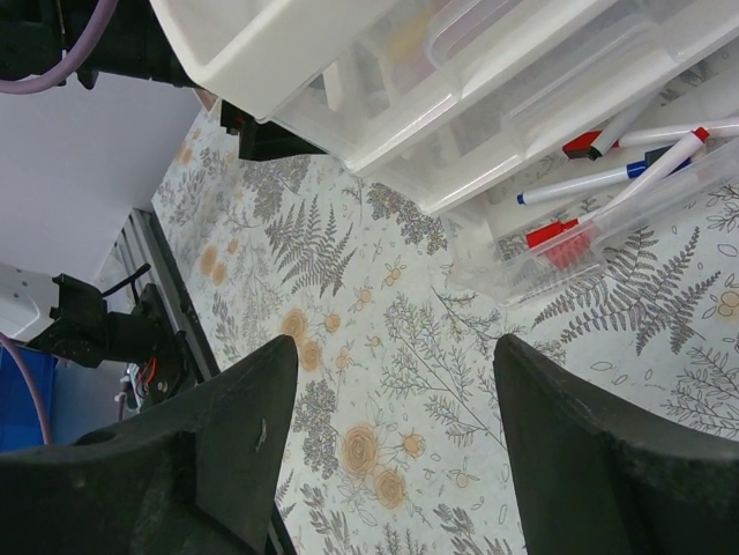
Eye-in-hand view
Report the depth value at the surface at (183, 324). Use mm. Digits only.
653

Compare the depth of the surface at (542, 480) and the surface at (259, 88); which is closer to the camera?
surface at (542, 480)

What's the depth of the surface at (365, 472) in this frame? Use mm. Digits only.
389

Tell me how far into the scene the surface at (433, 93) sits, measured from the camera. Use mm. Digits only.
236

